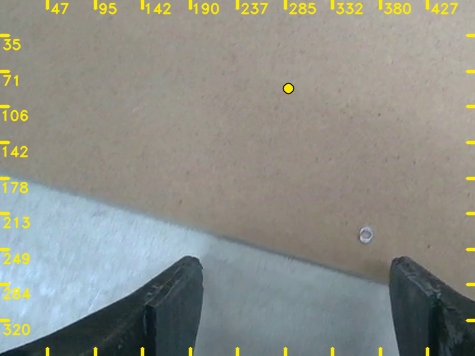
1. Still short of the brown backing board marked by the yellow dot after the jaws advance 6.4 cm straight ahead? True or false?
false
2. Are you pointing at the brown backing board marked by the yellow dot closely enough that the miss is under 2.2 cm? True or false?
false
